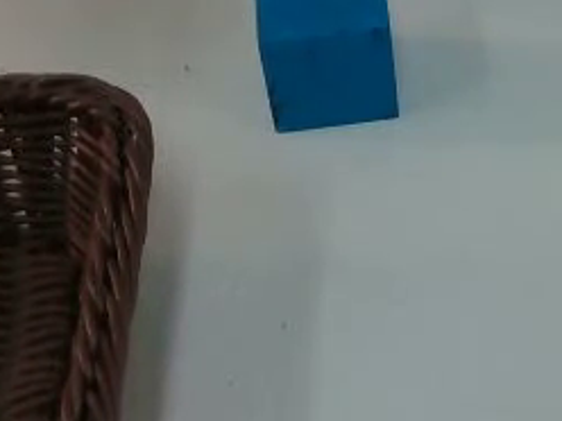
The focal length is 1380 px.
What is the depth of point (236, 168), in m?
0.524
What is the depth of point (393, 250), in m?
0.495
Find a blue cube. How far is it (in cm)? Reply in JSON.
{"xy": [327, 37], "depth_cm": 50.0}
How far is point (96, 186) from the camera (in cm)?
45.2
